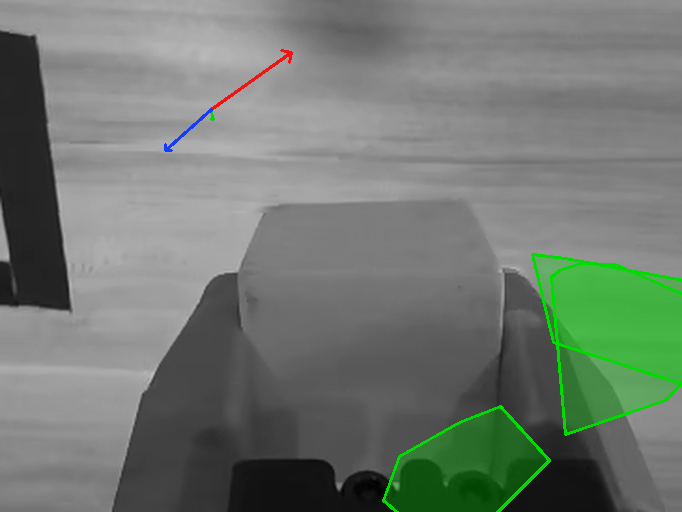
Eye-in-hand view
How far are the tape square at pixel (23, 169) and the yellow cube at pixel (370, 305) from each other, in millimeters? Approximately 171 millimeters
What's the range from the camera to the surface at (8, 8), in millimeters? Approximately 217 millimeters
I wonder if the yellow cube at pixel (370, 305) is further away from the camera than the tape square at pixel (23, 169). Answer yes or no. No
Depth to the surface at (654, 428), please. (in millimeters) Approximately 314 millimeters
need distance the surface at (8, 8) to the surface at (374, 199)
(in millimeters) Approximately 128 millimeters
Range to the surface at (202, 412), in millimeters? Approximately 104 millimeters
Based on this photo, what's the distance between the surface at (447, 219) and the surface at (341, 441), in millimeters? Approximately 45 millimeters
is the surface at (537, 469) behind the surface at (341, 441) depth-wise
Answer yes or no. No
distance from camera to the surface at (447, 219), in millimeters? Approximately 138 millimeters
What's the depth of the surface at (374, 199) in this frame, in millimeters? Approximately 253 millimeters
